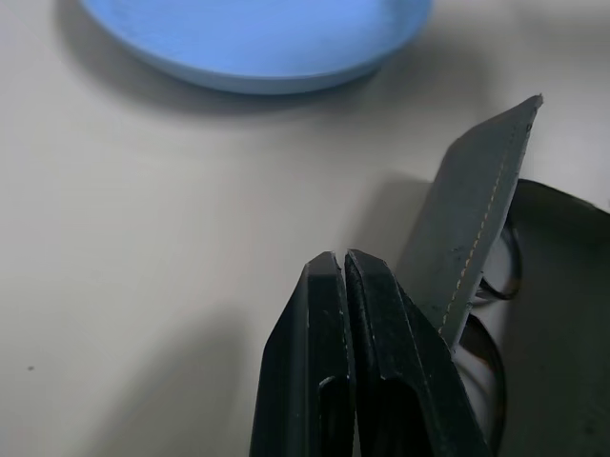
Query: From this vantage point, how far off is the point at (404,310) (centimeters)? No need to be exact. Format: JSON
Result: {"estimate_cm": 7}
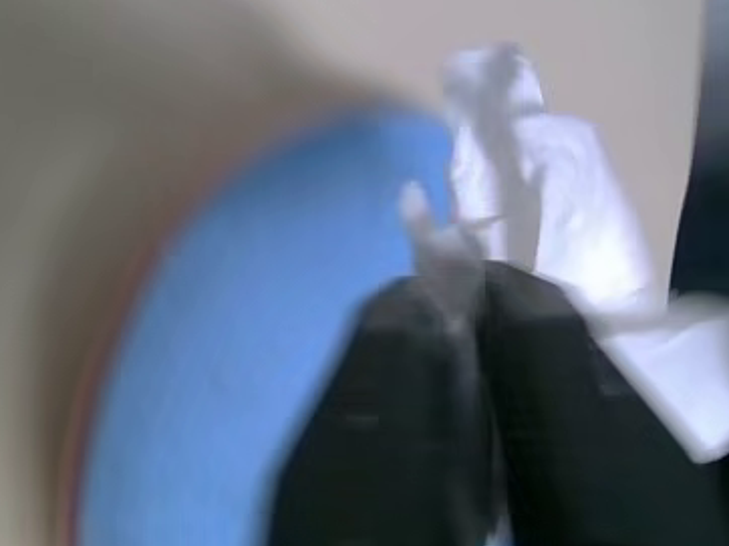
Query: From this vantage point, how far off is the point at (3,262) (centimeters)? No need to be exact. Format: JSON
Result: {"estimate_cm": 16}
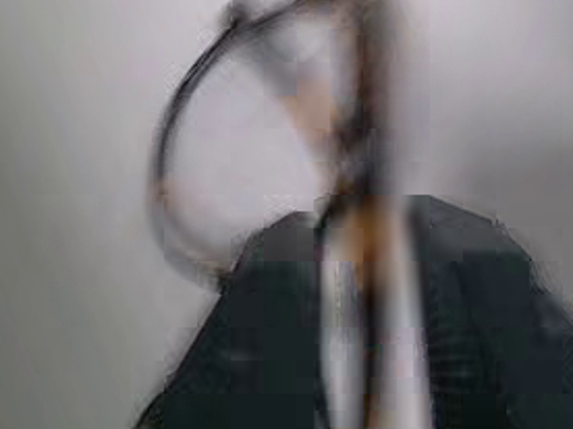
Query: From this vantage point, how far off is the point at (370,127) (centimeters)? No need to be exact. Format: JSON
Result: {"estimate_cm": 15}
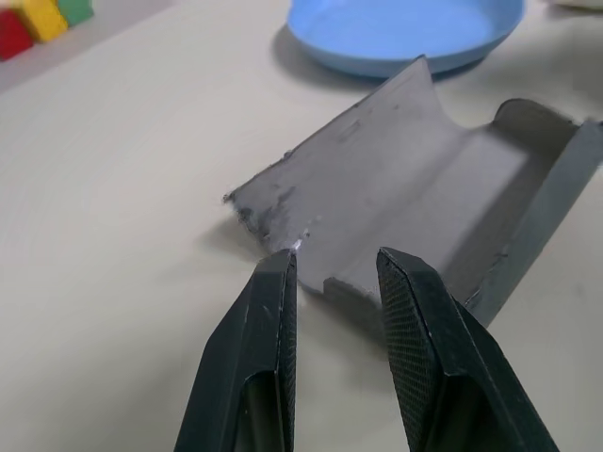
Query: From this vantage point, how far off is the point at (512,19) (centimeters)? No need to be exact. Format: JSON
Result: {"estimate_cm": 28}
